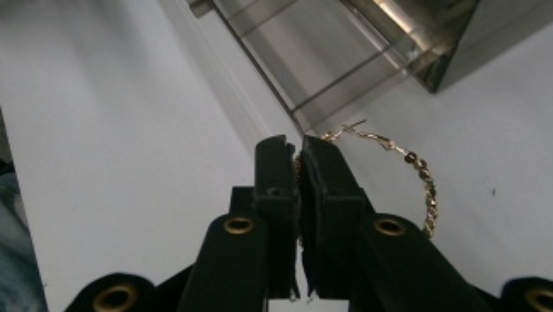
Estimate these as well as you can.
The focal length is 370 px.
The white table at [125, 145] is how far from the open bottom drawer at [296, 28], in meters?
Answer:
0.136 meters
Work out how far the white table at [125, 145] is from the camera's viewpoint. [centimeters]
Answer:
23.5 centimeters
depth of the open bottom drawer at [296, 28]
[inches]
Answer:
9.6 inches
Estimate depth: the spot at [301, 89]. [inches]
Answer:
9.0 inches
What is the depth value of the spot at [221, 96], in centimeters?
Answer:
23.6 centimeters
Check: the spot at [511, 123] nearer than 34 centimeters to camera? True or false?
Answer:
true
